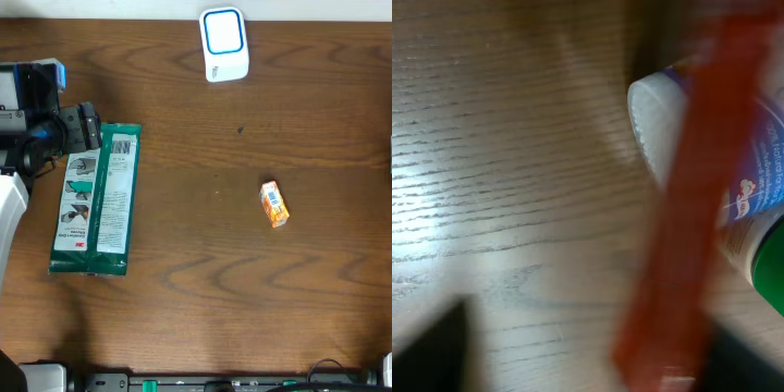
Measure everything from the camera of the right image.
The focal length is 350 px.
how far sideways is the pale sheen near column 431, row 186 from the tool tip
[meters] left: 0.072 m
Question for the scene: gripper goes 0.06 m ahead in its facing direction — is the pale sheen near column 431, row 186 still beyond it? yes
